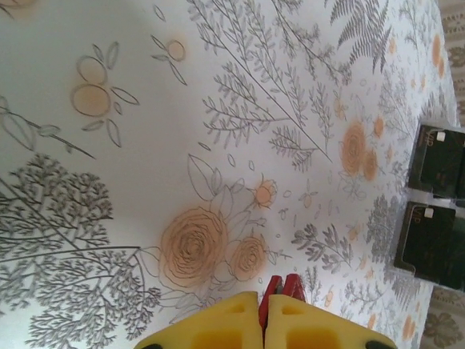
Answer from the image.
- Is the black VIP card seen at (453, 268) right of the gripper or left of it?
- Right.
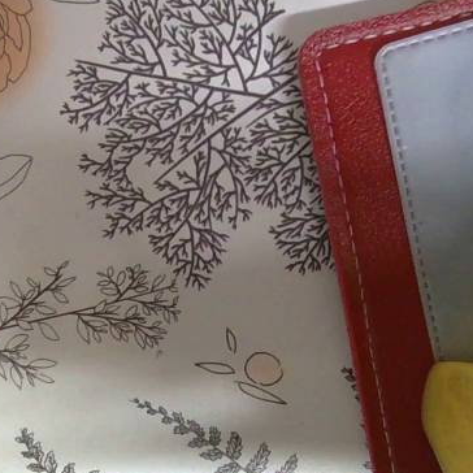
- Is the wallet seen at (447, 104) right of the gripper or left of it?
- Right.
